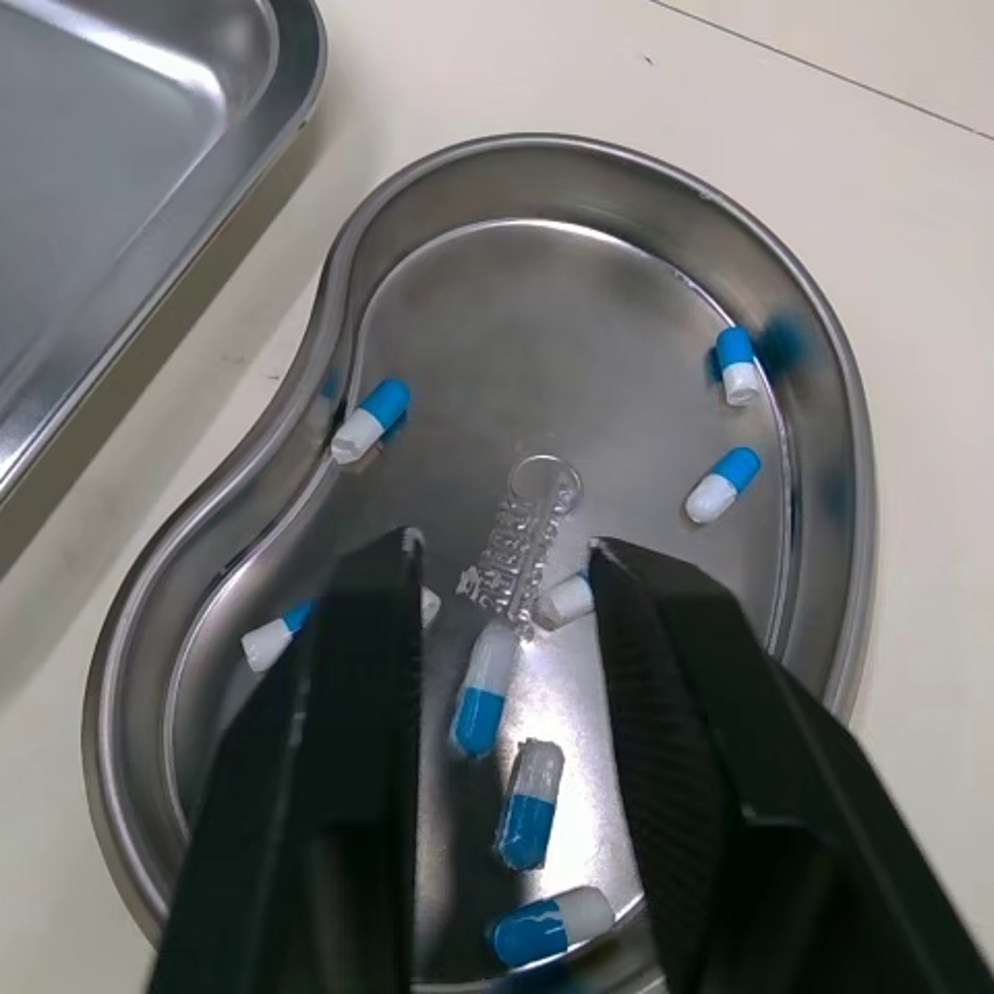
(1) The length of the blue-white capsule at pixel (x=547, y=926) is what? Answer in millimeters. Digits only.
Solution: 21
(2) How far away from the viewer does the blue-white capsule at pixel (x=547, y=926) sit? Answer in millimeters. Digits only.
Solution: 127
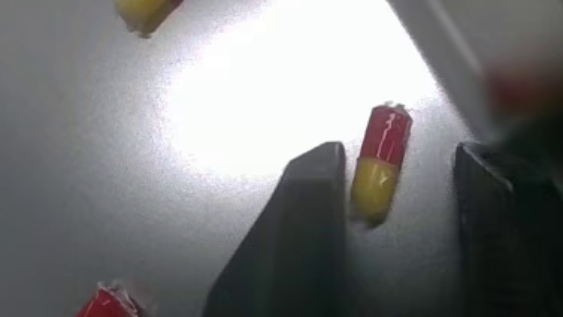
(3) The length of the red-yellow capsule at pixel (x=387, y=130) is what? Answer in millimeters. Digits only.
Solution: 20
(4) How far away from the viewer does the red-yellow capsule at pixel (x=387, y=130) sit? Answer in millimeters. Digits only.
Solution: 104
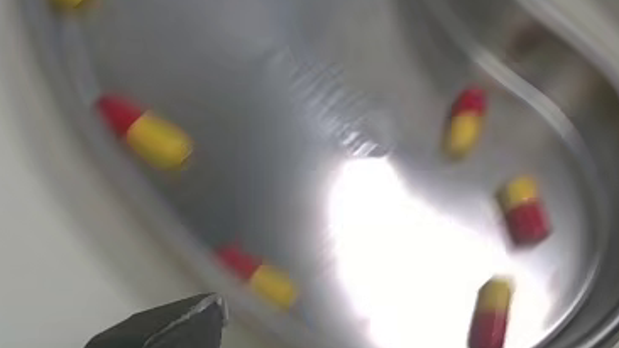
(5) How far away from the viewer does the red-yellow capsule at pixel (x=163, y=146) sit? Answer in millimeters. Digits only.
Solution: 149
